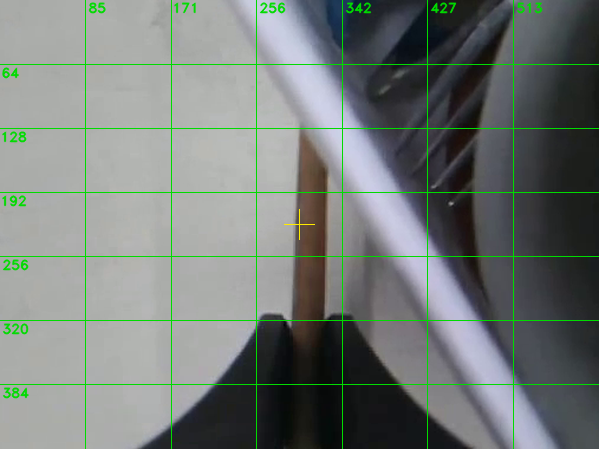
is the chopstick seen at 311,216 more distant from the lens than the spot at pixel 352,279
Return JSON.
{"answer": false}

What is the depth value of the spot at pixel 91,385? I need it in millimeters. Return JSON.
{"answer_mm": 172}

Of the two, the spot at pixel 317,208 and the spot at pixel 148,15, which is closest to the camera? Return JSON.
{"answer": "spot at pixel 317,208"}

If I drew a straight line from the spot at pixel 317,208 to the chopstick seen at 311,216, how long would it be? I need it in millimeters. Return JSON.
{"answer_mm": 2}

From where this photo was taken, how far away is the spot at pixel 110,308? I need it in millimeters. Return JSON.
{"answer_mm": 167}

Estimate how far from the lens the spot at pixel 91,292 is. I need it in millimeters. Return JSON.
{"answer_mm": 168}

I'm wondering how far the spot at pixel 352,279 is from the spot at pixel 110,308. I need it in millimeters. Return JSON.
{"answer_mm": 70}

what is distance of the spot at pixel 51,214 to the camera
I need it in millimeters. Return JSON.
{"answer_mm": 166}

